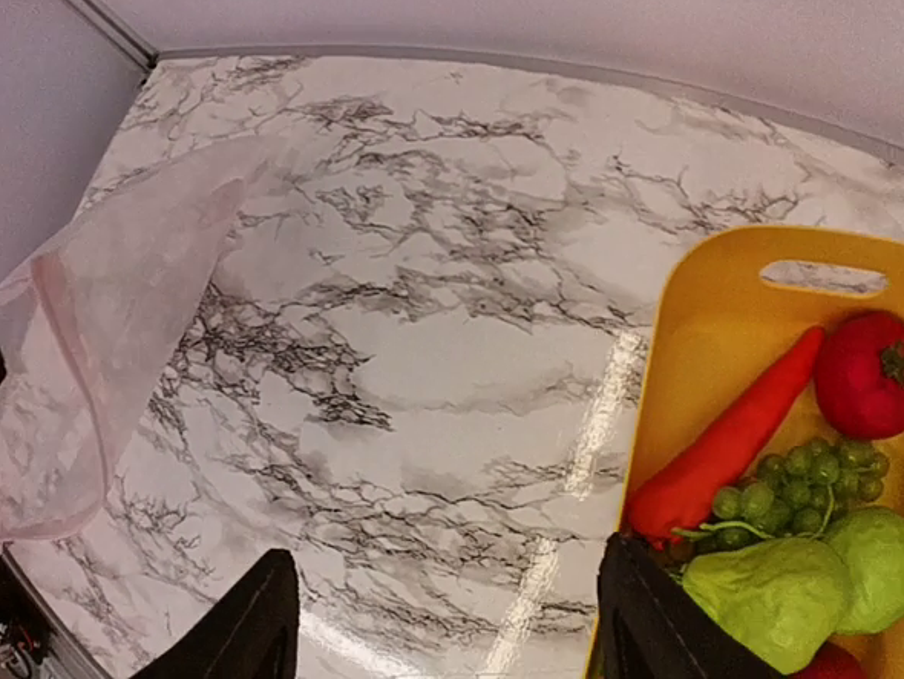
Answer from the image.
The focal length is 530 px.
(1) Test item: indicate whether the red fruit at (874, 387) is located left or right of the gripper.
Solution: Right.
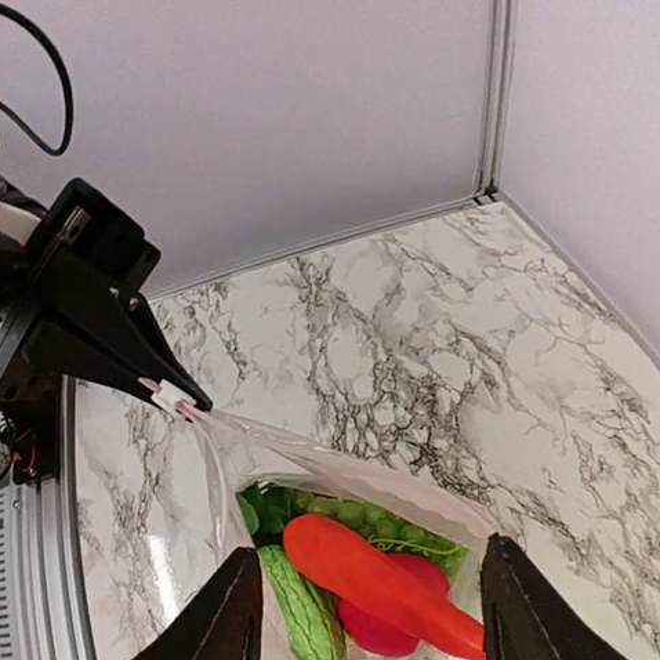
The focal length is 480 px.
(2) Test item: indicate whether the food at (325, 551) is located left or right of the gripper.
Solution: Left.
